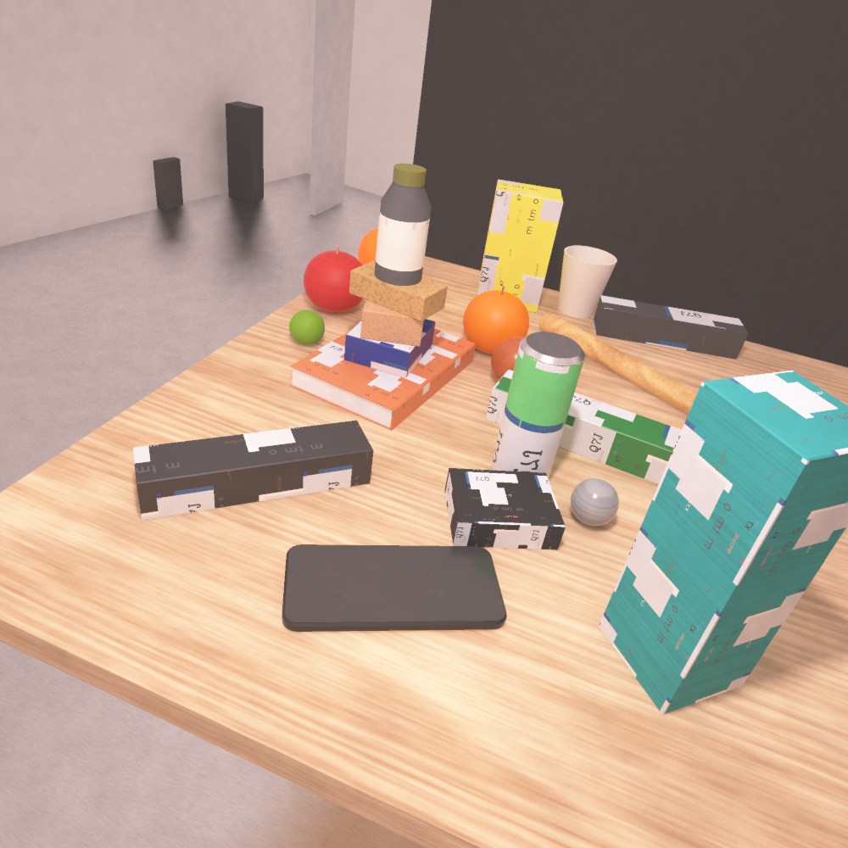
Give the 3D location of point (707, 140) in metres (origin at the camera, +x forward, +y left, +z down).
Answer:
(0.960, -0.409, -0.409)

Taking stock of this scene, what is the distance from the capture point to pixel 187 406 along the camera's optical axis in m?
0.631

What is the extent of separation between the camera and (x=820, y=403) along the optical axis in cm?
35.5

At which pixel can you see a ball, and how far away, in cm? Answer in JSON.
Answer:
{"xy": [594, 502], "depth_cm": 53.9}

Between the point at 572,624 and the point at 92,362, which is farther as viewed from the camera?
the point at 92,362

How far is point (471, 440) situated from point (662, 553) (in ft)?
0.879

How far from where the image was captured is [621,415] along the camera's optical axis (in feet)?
2.112

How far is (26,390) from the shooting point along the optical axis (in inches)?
71.47

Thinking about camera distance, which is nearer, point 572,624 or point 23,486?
point 572,624

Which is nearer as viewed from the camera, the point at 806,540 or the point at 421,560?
the point at 806,540

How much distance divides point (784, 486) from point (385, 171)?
3.668 m

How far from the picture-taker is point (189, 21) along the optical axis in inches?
113.82

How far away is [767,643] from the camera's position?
1.377 ft

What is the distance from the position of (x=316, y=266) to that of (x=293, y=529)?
0.388 meters

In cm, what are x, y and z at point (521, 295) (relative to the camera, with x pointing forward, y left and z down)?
(90.5, -13.3, -17.5)

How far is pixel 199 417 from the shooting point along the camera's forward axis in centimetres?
61.9

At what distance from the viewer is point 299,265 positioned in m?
2.776

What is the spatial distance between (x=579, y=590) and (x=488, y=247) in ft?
1.700
